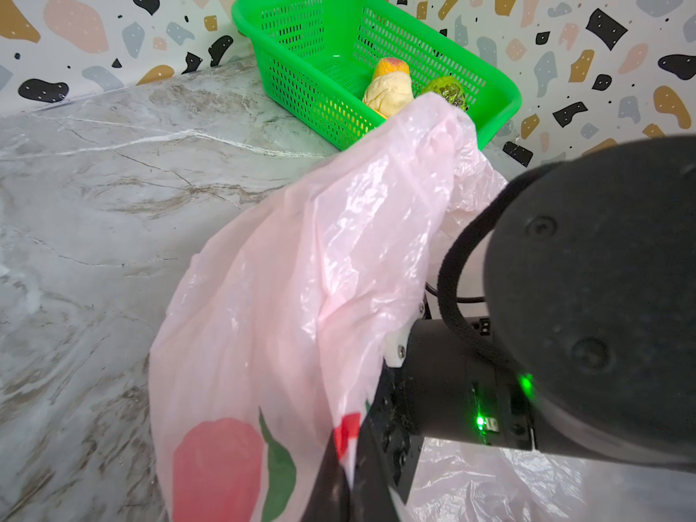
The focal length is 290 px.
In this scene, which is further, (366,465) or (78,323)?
(78,323)

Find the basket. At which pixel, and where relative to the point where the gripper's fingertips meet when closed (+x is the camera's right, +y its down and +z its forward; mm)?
(506, 96), offset (230, -278, 340)

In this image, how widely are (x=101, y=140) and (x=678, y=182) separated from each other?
19.45 inches

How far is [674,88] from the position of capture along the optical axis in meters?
0.41

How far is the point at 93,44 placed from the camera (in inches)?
15.94

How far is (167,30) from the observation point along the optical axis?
1.483ft

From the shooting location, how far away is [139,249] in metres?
0.30

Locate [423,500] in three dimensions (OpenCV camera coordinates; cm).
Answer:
(6.2, 18.5, 23.1)

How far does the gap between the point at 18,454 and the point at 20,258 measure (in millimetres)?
164

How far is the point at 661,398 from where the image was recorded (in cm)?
4.7

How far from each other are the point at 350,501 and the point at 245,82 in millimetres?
550

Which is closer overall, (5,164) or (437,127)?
(437,127)

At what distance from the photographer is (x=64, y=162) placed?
0.34 m

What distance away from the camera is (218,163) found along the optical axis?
384 millimetres

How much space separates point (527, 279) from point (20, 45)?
56.7 cm

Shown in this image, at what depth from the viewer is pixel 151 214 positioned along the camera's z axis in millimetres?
327

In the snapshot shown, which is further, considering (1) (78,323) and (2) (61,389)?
(1) (78,323)

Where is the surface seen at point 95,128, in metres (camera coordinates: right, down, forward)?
(-0.311, -0.152, 0.377)
